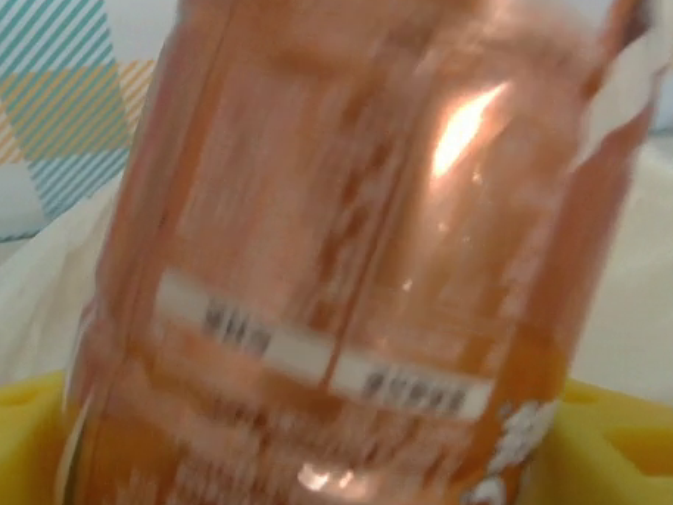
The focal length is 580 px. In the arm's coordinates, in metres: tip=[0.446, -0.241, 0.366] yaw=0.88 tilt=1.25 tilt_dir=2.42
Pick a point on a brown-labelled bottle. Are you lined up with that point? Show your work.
Brown-labelled bottle: at (383, 208)
Spot straight below the gripper: (291, 398)
Error right in the image: about 0.005 m
Error up in the image: about -0.003 m
Image right, in the arm's axes = (cos(yaw), sin(yaw)) = (cos(0.88), sin(0.88)) = (0.637, 0.771)
Image up, in the arm's axes = (-sin(yaw), cos(yaw)) = (-0.771, 0.637)
Move = error right * image right + error up * image up = 0.005 * (0.637, 0.771) + (-0.003) * (-0.771, 0.637) = (0.005, 0.002) m
Target = tip + move = (0.446, -0.241) + (0.005, 0.002) = (0.451, -0.239) m
Distance to move = sqrt(0.005^2 + 0.002^2) = 0.005 m
Lined up (within 0.02 m)? 0.005 < 0.02, so yes
